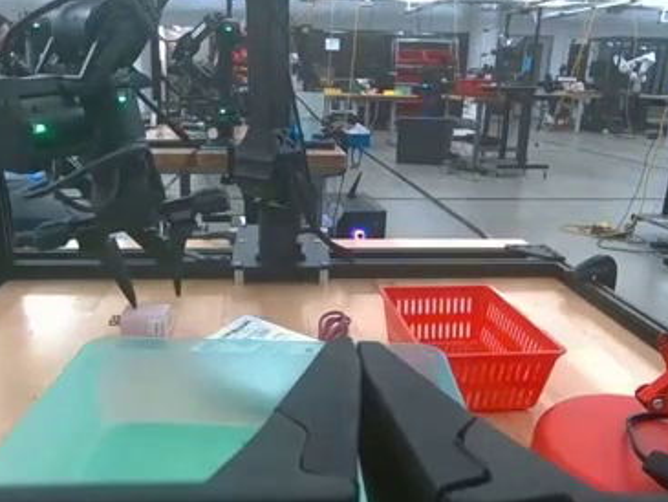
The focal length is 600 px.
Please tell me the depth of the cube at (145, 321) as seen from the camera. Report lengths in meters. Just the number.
0.607
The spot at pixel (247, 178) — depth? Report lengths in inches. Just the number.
28.6
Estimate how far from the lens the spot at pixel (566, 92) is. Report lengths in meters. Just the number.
4.452
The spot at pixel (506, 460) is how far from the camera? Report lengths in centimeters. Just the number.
6.6
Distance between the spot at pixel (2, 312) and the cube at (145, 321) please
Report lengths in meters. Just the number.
0.176
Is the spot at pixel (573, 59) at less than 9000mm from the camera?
yes
